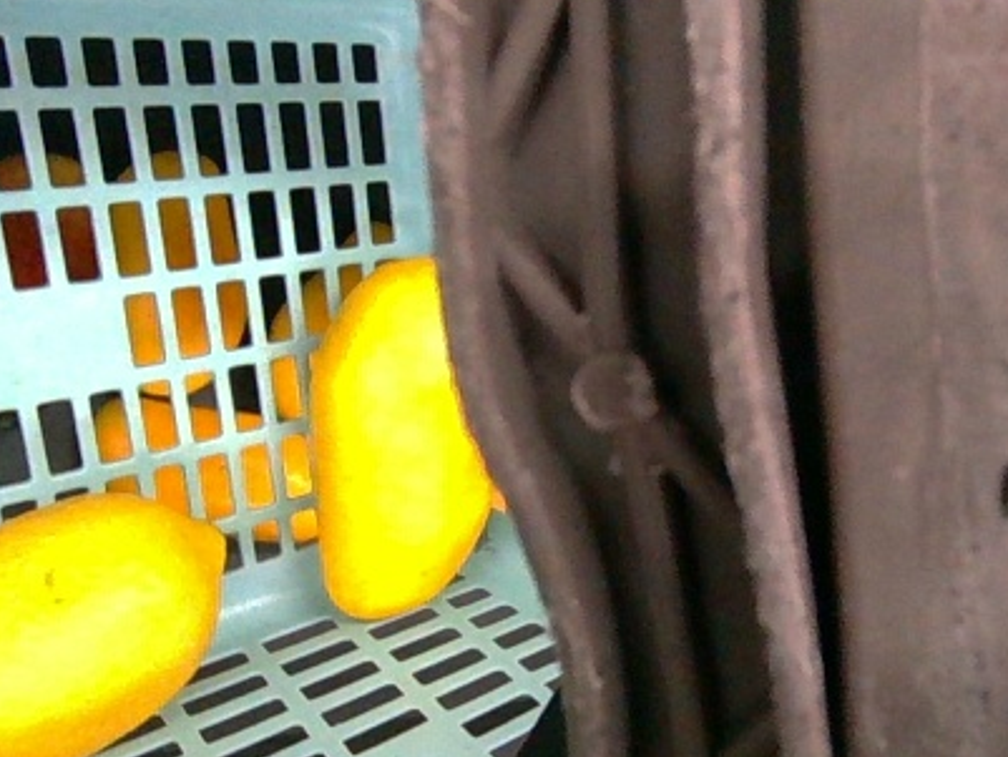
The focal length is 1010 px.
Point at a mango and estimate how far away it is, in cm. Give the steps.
Location: (398, 438)
Edge pixels: (361, 283), (424, 601)
Size in the image = sqrt((424 - 361)^2 + (601 - 283)^2) = 324 px
Real size: about 10.4 cm
Distance = focal length * real size / size in the image = 1010 * 10.4 / 324 = 32.4 cm
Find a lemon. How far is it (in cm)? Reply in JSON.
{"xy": [46, 627], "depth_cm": 25.0}
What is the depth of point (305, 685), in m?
0.299
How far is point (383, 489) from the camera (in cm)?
30.8
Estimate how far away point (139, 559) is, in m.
0.267
